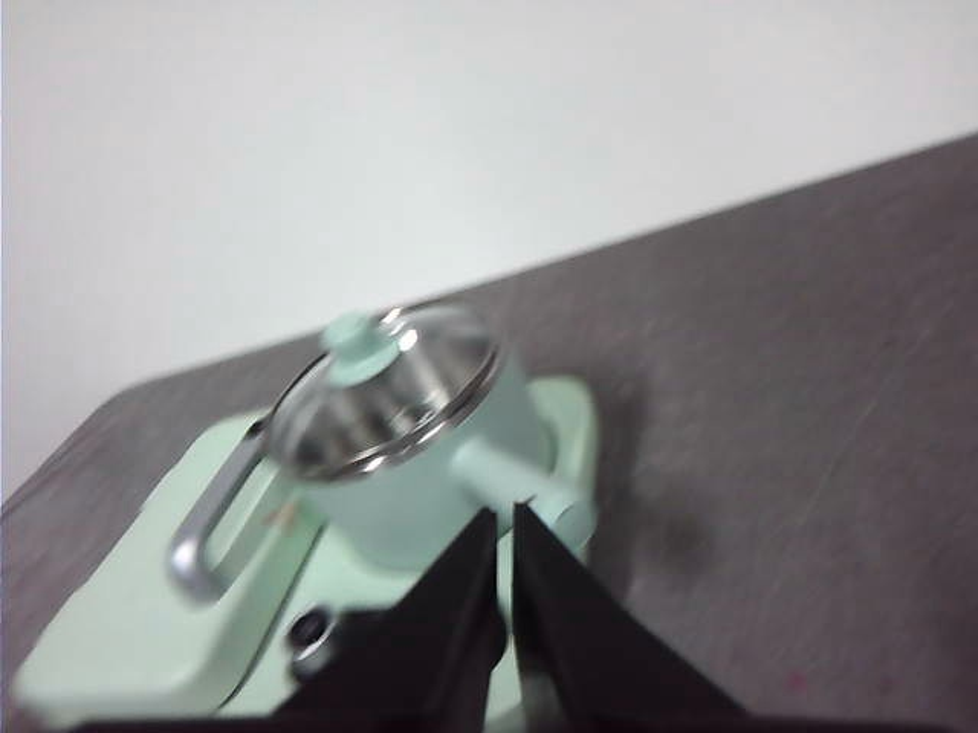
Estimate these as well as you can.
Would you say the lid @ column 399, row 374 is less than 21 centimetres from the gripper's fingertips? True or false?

false

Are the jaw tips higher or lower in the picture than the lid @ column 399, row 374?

lower

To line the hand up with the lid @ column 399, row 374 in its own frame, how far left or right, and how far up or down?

left by 6.1 centimetres, then down by 8.1 centimetres

